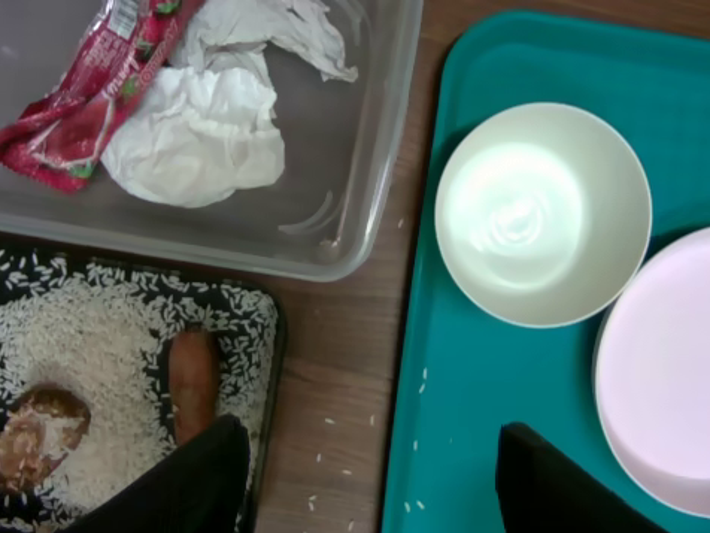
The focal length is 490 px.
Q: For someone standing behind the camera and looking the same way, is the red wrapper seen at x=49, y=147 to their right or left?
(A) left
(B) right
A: (A) left
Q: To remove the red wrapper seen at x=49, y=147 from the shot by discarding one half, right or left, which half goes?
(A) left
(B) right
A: (A) left
